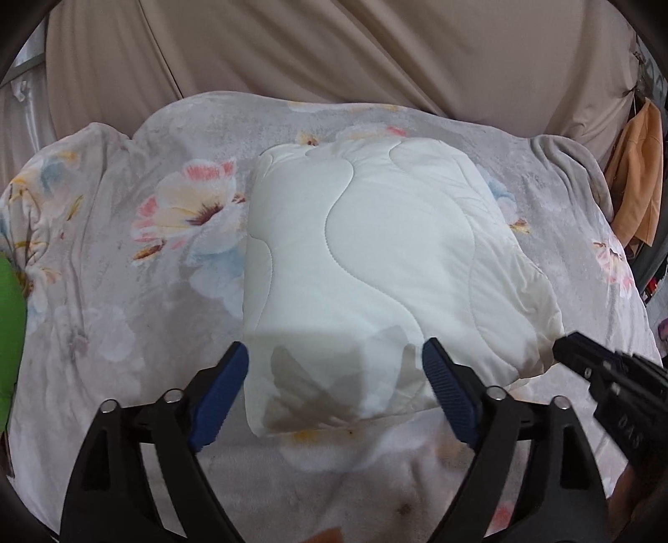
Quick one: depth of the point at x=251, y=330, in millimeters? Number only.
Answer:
152
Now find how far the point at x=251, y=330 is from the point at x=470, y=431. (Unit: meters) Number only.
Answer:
0.131
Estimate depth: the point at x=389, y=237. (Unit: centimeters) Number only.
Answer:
16.0
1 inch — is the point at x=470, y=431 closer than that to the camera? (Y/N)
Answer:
N
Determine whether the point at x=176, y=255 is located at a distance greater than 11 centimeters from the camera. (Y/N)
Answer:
Y
